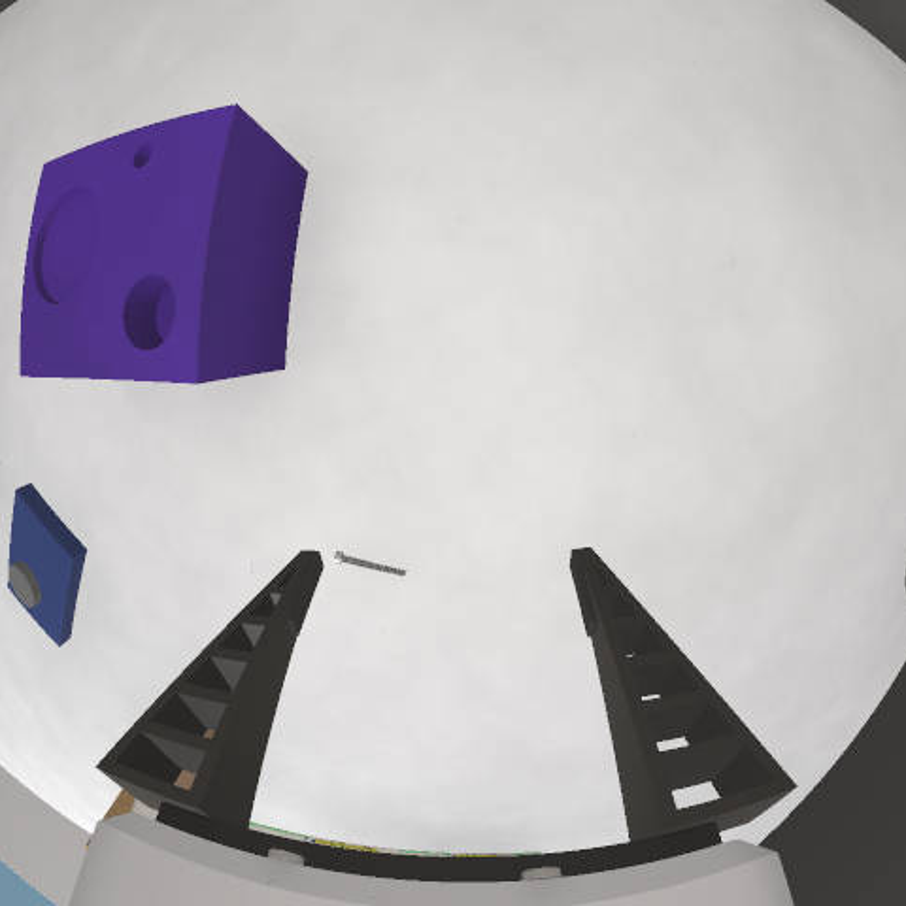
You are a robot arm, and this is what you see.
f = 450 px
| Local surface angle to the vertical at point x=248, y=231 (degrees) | 0 |
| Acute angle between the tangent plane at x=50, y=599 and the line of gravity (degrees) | 88 |
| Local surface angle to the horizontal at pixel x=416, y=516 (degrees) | 0 |
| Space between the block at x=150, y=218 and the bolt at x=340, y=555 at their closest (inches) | 3 |
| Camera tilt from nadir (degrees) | 14 |
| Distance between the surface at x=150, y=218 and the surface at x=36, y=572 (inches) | 9 |
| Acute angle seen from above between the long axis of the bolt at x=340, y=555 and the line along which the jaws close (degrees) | 14 |
